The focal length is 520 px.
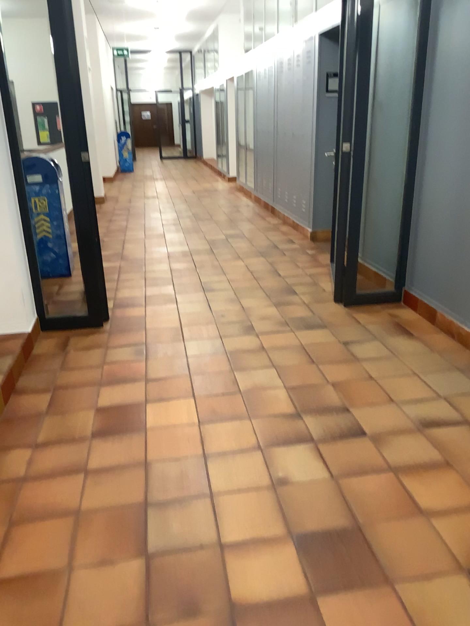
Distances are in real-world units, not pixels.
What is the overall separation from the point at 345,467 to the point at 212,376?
3.35ft

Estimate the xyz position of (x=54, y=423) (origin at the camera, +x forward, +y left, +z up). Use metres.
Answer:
(2.55, 0.88, -0.57)

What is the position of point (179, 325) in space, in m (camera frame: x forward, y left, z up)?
(3.71, 0.39, -0.14)

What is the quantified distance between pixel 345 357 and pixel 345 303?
81cm

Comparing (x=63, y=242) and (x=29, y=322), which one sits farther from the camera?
(x=63, y=242)

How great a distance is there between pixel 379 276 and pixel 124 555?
316cm

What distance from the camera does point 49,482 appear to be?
213 cm

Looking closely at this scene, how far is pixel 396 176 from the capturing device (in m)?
3.93

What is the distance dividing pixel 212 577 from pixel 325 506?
0.52 metres

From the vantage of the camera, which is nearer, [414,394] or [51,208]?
[414,394]

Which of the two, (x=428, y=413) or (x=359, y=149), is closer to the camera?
(x=428, y=413)

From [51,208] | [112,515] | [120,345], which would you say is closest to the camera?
[112,515]

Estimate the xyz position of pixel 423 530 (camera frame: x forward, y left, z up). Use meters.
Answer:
(1.83, -0.66, -0.79)

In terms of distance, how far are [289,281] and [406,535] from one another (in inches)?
118

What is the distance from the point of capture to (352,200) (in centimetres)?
363

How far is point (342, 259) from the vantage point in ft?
12.5

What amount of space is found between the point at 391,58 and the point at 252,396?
2588mm

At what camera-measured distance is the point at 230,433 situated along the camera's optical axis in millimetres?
2426

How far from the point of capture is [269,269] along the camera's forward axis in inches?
195

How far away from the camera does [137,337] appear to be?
3.52 metres

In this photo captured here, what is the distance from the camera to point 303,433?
241cm

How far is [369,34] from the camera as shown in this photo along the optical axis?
3.32 m

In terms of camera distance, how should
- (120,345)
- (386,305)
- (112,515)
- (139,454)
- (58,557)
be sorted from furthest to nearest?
(386,305) > (120,345) > (139,454) > (112,515) > (58,557)
